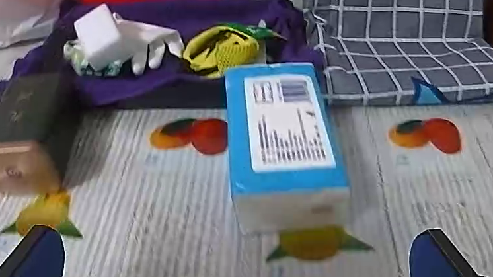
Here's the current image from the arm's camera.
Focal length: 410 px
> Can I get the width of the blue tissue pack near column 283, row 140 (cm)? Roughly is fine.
9
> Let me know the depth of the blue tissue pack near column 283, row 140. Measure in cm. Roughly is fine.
33
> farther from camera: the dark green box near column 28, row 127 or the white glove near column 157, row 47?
white glove
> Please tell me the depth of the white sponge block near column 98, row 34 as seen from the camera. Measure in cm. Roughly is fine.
47
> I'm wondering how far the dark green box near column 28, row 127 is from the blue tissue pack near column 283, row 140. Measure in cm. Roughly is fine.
23
